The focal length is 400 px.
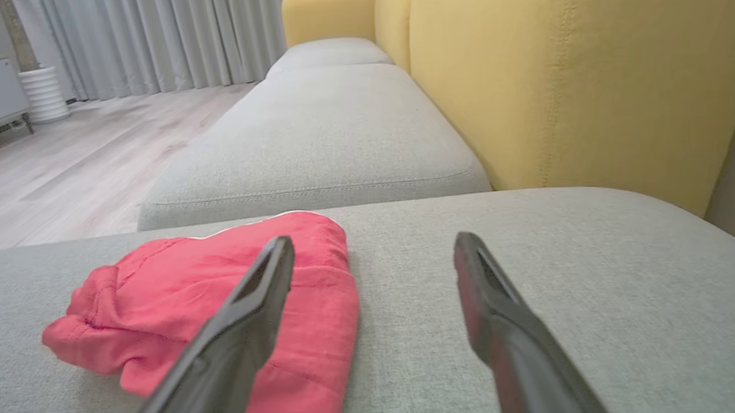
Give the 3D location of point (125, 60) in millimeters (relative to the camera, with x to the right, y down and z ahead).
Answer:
(-2008, -1215, 3293)

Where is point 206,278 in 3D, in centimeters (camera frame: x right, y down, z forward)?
(-9.8, 4.4, 24.2)

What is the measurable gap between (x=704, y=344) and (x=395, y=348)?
188mm

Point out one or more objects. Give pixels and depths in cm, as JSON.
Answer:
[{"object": "folded garment", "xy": [190, 296], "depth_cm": 21.7}]

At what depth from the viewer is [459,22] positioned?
2.785ft

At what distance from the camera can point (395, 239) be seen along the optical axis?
1.162ft

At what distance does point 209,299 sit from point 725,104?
0.667 meters

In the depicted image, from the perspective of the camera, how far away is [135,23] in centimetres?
318.4

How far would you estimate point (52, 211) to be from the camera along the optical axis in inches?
55.02

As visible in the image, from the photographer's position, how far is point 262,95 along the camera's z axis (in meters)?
1.068

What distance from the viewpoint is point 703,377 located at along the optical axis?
21.3cm

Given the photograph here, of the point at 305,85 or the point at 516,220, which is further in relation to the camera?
the point at 305,85

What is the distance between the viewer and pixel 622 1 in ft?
1.514

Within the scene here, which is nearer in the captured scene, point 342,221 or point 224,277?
point 224,277

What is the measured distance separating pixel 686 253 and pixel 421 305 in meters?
0.234

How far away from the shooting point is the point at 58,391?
0.744 feet

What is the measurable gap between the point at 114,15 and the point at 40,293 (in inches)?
144.37

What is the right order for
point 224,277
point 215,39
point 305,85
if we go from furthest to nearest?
point 215,39, point 305,85, point 224,277
